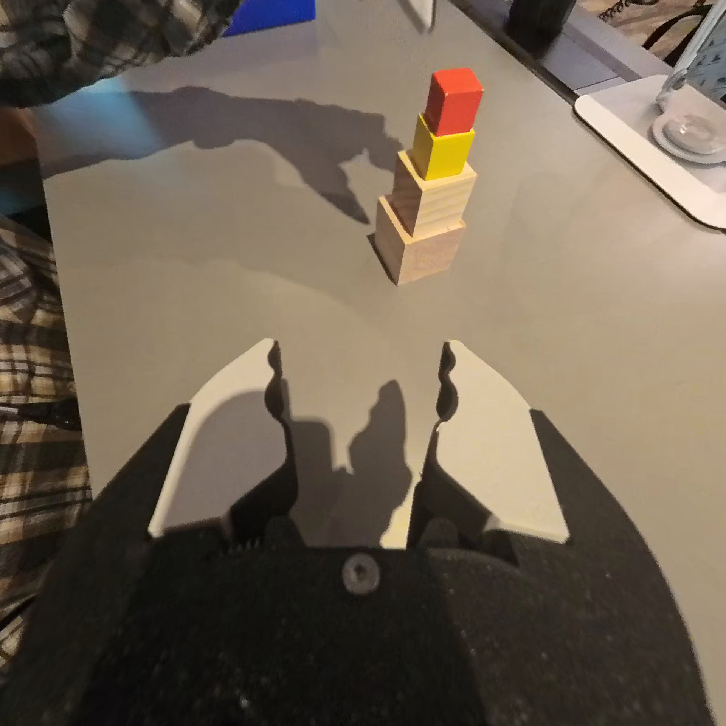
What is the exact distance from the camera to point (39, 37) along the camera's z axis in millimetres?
216

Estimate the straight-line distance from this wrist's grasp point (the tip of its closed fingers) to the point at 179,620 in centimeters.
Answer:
11.3

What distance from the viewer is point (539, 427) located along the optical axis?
8.3 cm

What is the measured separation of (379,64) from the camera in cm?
39.5

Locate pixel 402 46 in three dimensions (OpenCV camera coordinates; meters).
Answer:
(0.054, -0.428, 0.412)

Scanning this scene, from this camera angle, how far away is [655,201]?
31.1 centimetres

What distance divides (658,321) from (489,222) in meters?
0.168

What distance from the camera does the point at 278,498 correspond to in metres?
0.070

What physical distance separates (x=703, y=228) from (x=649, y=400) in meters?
0.207

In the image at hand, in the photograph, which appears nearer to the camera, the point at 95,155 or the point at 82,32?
the point at 82,32

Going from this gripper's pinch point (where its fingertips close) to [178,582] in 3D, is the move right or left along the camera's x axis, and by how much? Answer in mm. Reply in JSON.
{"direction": "left", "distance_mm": 31}

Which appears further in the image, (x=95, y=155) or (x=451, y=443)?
(x=95, y=155)

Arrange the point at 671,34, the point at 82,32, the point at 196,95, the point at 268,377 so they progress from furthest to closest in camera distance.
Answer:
the point at 671,34
the point at 196,95
the point at 82,32
the point at 268,377

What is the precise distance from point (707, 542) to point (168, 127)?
0.599 meters

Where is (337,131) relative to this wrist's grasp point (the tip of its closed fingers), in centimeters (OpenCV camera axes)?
(-2.8, -25.3, 20.1)

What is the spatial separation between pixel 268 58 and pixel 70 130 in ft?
0.822

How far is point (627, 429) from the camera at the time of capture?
0.735 ft

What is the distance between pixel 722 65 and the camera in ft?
3.405

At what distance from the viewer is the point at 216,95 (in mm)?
365

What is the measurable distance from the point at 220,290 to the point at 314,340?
0.096m

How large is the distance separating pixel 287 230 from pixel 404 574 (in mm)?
300

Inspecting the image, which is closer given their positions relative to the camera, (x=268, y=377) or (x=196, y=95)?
(x=268, y=377)

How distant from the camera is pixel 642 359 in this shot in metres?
0.246

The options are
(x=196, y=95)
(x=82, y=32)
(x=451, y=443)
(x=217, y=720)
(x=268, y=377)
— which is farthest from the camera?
(x=196, y=95)

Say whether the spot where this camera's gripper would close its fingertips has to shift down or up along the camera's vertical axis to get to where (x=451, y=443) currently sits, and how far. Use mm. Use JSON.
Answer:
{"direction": "down", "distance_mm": 30}

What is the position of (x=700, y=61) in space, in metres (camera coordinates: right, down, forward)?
(1.251, -1.118, 1.129)

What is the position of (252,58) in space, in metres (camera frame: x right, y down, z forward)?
(-0.144, -0.396, 0.396)
